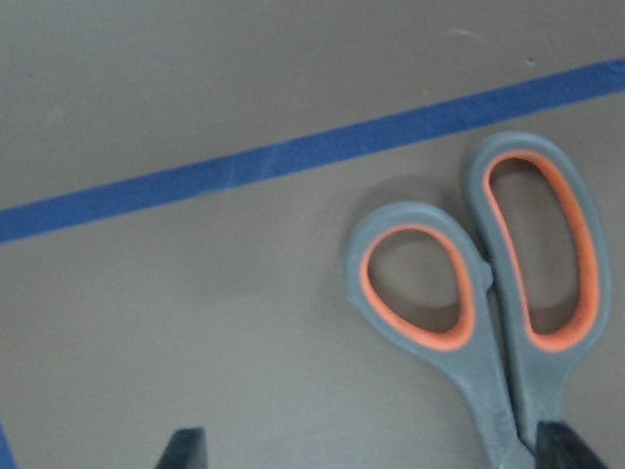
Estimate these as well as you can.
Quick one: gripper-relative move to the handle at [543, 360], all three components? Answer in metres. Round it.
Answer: right: 0.06, up: 0.02, forward: 0.02
